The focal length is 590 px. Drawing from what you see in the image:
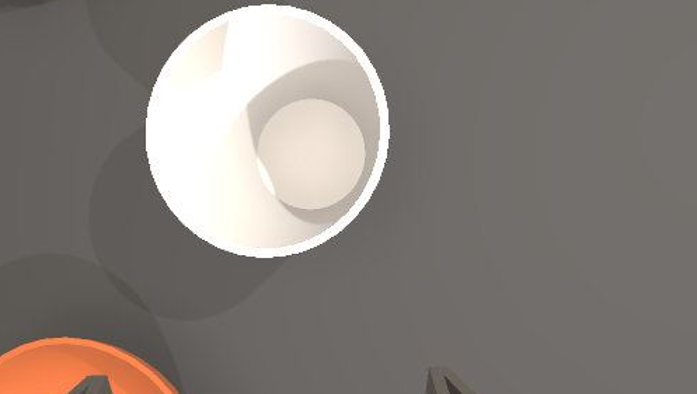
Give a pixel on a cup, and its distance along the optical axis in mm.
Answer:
(267, 131), 306 mm

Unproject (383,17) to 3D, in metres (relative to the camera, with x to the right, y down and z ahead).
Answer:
(0.017, -0.089, 0.304)

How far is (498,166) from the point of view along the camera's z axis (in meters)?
0.297

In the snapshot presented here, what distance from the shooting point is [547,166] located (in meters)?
0.294

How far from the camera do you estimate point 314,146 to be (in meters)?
0.303

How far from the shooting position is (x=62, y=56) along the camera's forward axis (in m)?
0.324

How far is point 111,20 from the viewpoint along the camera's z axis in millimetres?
321

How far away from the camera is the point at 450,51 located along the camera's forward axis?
0.984 ft

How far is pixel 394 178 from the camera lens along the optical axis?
30.2 cm

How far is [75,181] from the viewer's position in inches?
12.69

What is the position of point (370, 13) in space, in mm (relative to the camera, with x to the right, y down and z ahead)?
(11, -92, 305)
